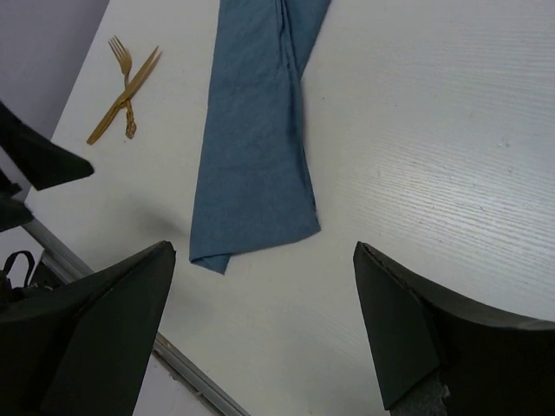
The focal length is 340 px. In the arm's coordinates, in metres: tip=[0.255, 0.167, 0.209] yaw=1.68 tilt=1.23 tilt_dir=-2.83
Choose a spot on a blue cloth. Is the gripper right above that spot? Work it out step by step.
Blue cloth: pixel (255, 204)
Spot straight below the gripper: (377, 283)
Error right in the picture ≈ -0.133 m
Error up in the picture ≈ 0.097 m
Picture right, in the arm's axes = (cos(yaw), sin(yaw)) = (cos(1.68), sin(1.68)) = (-0.109, 0.994)
Picture up, in the arm's axes = (-sin(yaw), cos(yaw)) = (-0.994, -0.109)
Move = error right × picture right + error up × picture up = -0.133 × (-0.109, 0.994) + 0.097 × (-0.994, -0.109) = (-0.082, -0.143) m
Target = tip + move = (0.255, 0.167) + (-0.082, -0.143) = (0.173, 0.024) m
Distance to move = √((-0.082)² + (-0.143)²) = 0.165 m
Lined up (within 0.02 m)? 0.165 ≥ 0.02, so no
